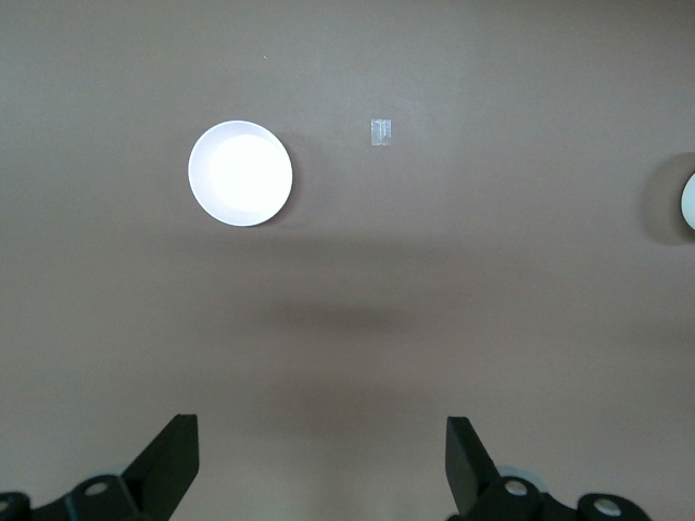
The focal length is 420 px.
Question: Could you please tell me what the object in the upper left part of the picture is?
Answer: A round white dish

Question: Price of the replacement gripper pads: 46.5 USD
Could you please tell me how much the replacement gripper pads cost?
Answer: 46.5 USD

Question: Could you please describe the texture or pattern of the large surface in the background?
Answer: It is plain and smooth-looking, with soft, blurry shadows across it.

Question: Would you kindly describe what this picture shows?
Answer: A plain greyish-brown surface holds a round white dish, a small clear shiny piece and part of another pale round object at the right edge, with two black gripper fingers at the bottom.

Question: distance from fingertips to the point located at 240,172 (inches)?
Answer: 16.5 in.

